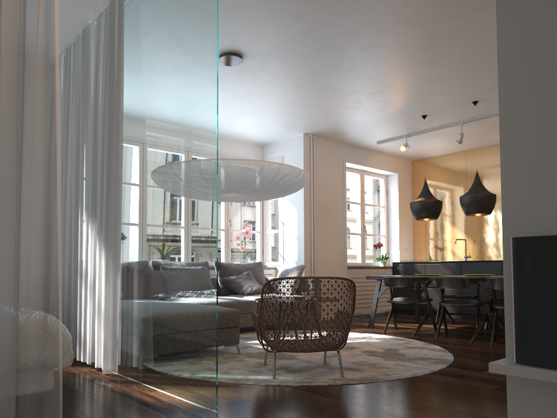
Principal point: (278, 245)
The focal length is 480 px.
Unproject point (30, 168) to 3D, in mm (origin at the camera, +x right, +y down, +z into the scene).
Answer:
(-1058, -328, 2054)

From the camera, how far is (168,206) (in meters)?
3.04

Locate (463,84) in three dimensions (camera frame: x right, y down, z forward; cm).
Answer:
(203, -177, 528)

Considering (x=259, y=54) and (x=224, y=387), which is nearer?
(x=224, y=387)

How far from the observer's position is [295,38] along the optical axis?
4.22m

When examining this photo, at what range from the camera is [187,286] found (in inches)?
112

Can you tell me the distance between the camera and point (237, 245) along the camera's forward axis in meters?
7.33

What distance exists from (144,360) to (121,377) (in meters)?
0.34

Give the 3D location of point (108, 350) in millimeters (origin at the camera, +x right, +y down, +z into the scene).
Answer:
(-1169, 726, 3307)

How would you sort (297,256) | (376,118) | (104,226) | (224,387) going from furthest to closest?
(297,256)
(376,118)
(104,226)
(224,387)

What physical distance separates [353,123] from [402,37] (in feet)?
8.07

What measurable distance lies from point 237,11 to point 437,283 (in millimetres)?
3388

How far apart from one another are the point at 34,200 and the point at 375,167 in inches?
271

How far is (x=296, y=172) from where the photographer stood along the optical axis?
4.13 m

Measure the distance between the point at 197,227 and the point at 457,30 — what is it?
2936 millimetres

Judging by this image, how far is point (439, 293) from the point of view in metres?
7.76

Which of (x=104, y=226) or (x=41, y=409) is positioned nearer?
(x=41, y=409)

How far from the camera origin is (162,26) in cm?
318

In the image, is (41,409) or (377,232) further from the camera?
(377,232)

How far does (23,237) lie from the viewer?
6.69 feet

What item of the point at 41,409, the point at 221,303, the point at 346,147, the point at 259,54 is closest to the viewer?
the point at 41,409

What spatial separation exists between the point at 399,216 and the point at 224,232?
3.31m

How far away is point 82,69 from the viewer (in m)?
3.98
